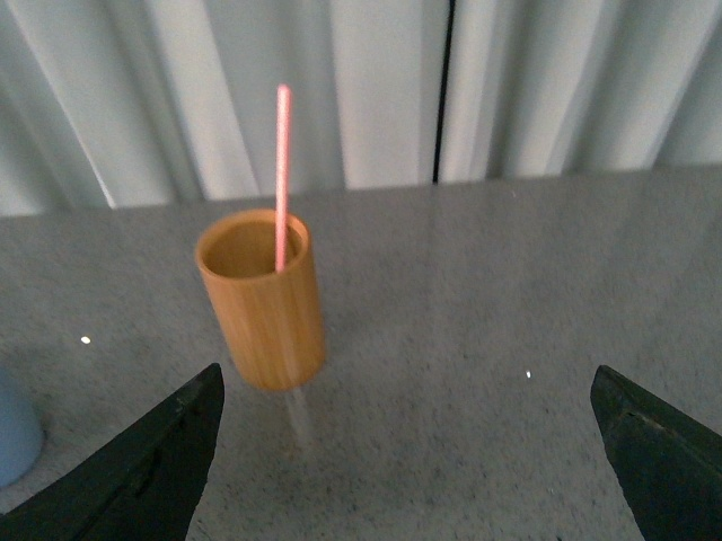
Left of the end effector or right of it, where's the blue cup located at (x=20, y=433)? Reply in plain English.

It's left for the blue cup located at (x=20, y=433).

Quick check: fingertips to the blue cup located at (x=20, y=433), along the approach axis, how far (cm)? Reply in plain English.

Roughly 14.1 centimetres.

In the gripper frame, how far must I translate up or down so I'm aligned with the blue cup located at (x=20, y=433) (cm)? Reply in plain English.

Should be 18.5 centimetres down.

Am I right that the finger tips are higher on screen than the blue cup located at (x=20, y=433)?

Yes.

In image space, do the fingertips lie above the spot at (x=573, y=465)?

Yes.

